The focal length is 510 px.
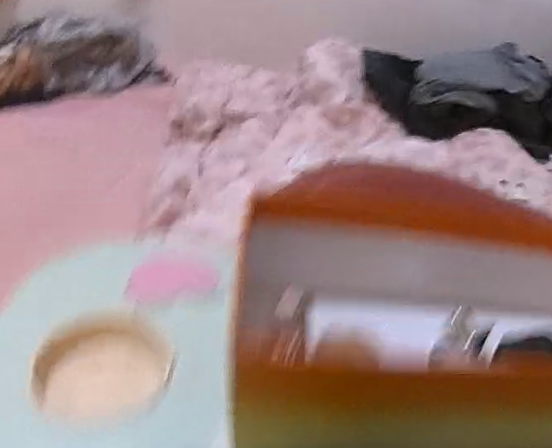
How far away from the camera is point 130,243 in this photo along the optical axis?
33.4cm

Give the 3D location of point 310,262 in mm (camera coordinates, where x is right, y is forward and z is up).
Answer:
(20, 304, -23)

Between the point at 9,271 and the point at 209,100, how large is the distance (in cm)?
51.4

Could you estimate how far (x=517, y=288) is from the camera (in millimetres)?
308

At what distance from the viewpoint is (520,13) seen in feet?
3.880

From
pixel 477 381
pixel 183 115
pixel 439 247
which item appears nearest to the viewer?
pixel 477 381

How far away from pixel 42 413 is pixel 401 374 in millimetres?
163

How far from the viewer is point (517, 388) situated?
0.187 m

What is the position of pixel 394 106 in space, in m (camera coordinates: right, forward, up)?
(0.221, 0.983, 0.237)

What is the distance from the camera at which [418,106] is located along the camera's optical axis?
96.6 centimetres

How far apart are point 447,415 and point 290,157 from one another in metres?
0.595

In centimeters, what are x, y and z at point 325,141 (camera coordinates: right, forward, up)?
(7.6, 81.7, 13.2)

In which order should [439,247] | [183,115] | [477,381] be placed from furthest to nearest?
1. [183,115]
2. [439,247]
3. [477,381]

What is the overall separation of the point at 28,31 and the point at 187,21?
42.0 cm

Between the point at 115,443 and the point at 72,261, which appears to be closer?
the point at 115,443

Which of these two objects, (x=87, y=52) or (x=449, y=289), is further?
(x=87, y=52)

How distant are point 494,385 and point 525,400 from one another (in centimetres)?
2.1

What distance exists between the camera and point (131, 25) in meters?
1.253

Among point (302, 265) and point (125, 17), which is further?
point (125, 17)

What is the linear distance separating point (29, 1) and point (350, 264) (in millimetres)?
1350

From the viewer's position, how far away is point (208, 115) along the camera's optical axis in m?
0.948

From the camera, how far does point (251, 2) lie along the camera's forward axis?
1228 millimetres

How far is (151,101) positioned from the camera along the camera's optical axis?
1.198m
